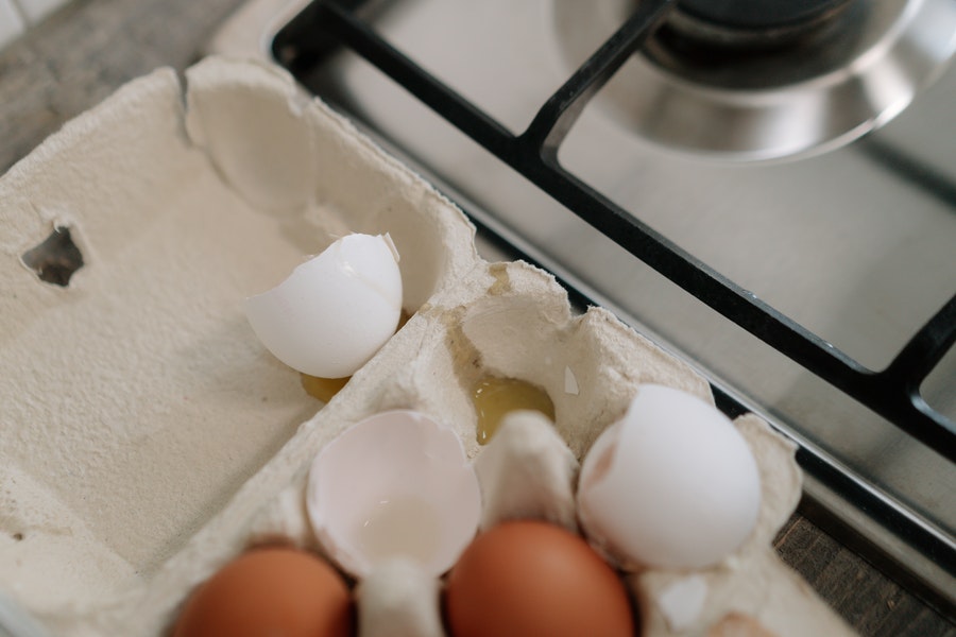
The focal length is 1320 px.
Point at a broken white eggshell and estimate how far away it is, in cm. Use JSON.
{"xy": [669, 484], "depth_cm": 31.8}
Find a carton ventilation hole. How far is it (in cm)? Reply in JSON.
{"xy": [54, 257], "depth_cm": 39.6}
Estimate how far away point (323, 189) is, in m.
0.407
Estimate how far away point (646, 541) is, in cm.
31.9
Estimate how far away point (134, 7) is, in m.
0.452
